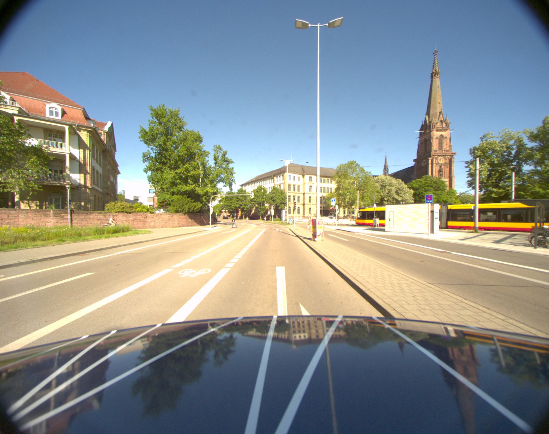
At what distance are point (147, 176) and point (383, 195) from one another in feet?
231

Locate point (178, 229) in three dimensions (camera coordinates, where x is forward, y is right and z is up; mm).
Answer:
(26913, -13576, -1401)

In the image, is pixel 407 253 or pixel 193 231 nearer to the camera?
pixel 407 253

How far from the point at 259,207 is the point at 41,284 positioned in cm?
7448

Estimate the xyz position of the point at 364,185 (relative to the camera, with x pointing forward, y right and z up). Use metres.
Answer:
(61.41, 28.23, 10.60)

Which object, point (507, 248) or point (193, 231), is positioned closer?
point (507, 248)

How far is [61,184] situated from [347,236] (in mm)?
37136

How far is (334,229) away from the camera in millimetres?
25165

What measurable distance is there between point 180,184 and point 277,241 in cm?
2588

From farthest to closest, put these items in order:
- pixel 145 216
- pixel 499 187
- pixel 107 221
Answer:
pixel 499 187 → pixel 145 216 → pixel 107 221

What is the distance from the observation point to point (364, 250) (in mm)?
9443

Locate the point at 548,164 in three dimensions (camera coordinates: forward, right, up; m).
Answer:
(32.71, 46.25, 9.21)

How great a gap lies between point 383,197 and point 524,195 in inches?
1424

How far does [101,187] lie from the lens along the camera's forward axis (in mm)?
38433

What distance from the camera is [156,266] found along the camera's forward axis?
701 cm

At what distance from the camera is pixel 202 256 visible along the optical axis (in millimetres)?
8747

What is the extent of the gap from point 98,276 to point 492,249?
17.2m

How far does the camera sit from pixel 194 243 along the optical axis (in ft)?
44.1

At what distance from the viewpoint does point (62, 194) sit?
28647 millimetres

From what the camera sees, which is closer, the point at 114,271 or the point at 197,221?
the point at 114,271

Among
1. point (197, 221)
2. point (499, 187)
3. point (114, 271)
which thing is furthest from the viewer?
point (499, 187)

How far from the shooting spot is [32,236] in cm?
1128

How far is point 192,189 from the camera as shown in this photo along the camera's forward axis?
30174 mm
